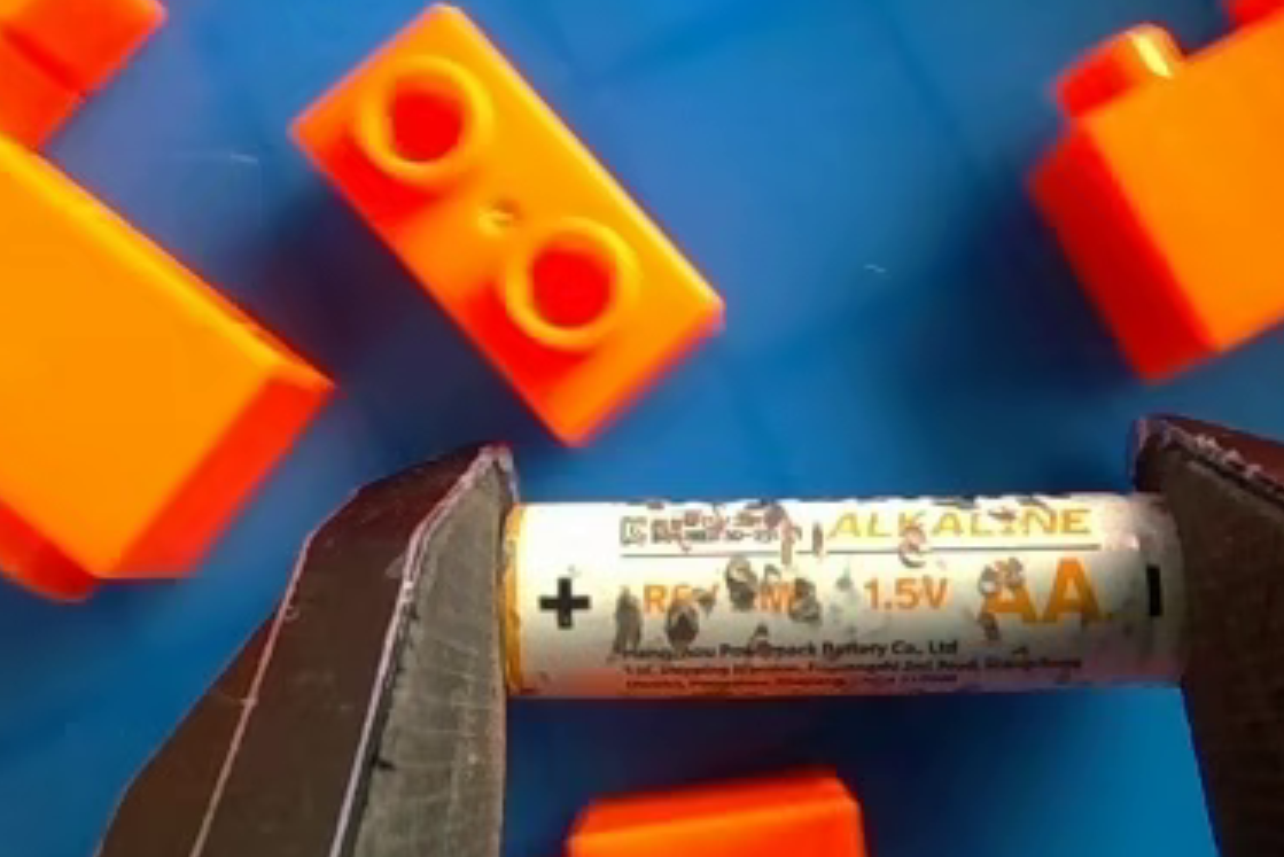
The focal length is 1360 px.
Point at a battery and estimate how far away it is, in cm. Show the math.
Pixel: (831, 597)
Endpoints: (839, 500), (843, 693)
Size in the image = sqrt((843 - 839)**2 + (693 - 500)**2) = 193 px
True size ~ 1.4 cm
Depth = focal length * true size / size in the image = 1360 * 1.4 / 193 = 9.9 cm
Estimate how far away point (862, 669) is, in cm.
9.6
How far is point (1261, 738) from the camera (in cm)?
8.0
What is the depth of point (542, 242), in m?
0.094
